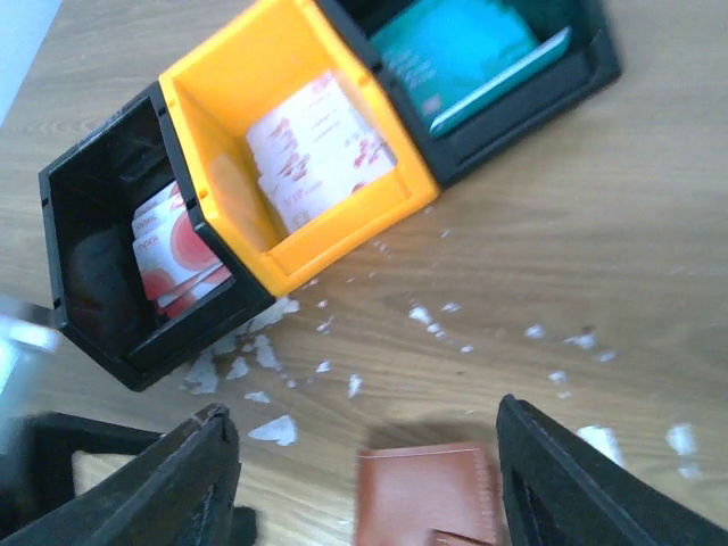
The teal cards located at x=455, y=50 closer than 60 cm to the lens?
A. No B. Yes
B
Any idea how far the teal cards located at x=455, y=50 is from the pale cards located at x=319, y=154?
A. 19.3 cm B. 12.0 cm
B
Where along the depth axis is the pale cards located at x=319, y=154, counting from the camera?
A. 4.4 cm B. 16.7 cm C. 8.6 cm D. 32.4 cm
D
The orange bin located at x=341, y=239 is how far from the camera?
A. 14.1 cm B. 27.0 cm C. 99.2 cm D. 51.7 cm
B
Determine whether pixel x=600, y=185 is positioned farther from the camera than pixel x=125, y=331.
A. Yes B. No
B
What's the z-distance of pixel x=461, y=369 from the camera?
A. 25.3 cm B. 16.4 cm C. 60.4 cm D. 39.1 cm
A
